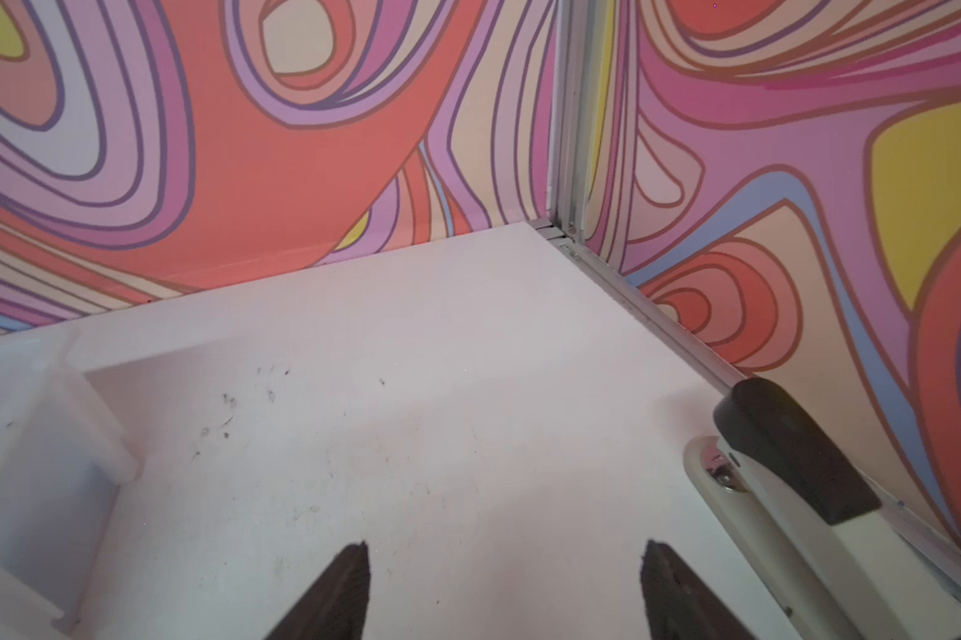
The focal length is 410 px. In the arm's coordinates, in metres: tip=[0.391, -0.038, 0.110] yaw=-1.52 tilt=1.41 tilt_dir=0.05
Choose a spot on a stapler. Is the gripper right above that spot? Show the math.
Stapler: at (796, 456)
Spot straight below the gripper: below the image
Gap right in the image ≈ 0.122 m
Gap up in the image ≈ 0.060 m
Image right, in the arm's axes = (cos(yaw), sin(yaw)) = (cos(-1.52), sin(-1.52)) = (0.051, -0.999)
Image up, in the arm's axes = (-sin(yaw), cos(yaw)) = (0.999, 0.051)
Move = gap right * image right + gap up * image up = 0.122 * (0.051, -0.999) + 0.060 * (0.999, 0.051) = (0.066, -0.119) m
Target = tip + move = (0.391, -0.038) + (0.066, -0.119) = (0.457, -0.157) m
Distance to move = sqrt(0.066^2 + (-0.119)^2) = 0.136 m
Lined up (within 0.02 m)? 0.136 >= 0.02, so no
